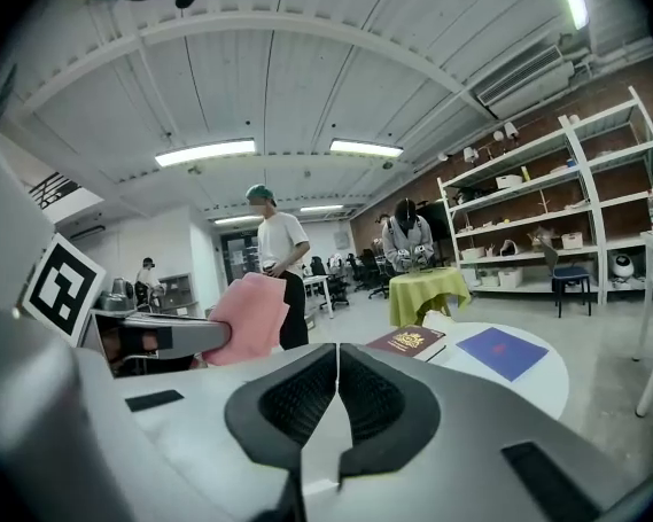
Please verify whether the lens is less than 3.2 meters from the point at [362, 337]. (yes/no) Answer: Yes.
In three-dimensional space, how far apart are the point at [362, 337] and the point at [362, 99]? Answer: roughly 2.9 meters
Is the point at [245, 156] in front of the point at [362, 99], as seen from the camera? (yes/no) Answer: No.
From the camera's viewpoint, is the point at [258, 161] closer in than the point at [225, 230]? (yes/no) Answer: Yes.
If I'm looking through this camera, how far away is the point at [417, 278]? Answer: Looks like 1.3 meters.
Estimate the camera's range to the point at [242, 239]. Answer: About 4.9 meters.
Find the distance between the point at [417, 278] and the point at [225, 230]. Answer: Approximately 5.1 meters.
